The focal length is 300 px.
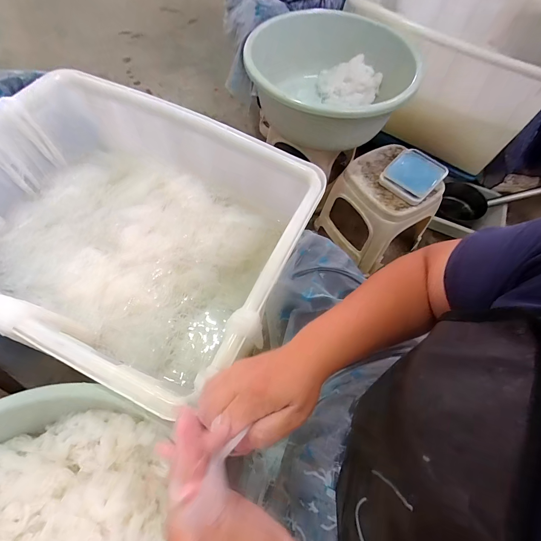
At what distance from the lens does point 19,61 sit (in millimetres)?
1469

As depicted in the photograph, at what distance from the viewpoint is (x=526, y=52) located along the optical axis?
1184mm

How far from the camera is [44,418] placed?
0.44 meters

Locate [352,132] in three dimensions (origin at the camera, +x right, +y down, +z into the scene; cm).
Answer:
(22.1, -36.9, 82.2)

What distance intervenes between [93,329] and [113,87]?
1.666 feet

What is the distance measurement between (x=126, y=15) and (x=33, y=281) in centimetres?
169.9

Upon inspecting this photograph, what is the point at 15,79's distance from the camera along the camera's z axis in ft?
2.23

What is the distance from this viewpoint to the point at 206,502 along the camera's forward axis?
15.7 cm

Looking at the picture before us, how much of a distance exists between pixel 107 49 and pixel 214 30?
0.54 metres

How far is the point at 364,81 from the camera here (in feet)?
3.20

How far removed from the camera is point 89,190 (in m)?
0.73

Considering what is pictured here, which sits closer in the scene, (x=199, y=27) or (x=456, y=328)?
(x=456, y=328)

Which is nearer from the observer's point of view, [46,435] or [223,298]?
[46,435]

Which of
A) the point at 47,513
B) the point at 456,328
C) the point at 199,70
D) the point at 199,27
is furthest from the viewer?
the point at 199,27

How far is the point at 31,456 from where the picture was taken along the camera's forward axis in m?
0.41

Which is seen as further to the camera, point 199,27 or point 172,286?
point 199,27

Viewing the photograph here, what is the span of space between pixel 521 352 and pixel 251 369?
0.21 m

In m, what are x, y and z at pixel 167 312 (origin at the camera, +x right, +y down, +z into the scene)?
(-0.208, 0.086, 0.594)

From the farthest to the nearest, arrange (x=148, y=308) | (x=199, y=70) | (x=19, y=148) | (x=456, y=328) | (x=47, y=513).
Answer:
(x=199, y=70) → (x=19, y=148) → (x=148, y=308) → (x=47, y=513) → (x=456, y=328)

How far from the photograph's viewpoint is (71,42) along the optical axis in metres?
1.45

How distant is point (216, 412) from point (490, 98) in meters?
1.15

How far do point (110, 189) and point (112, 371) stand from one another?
506 mm

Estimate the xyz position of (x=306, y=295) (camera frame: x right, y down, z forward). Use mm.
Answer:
(59, 43, 485)
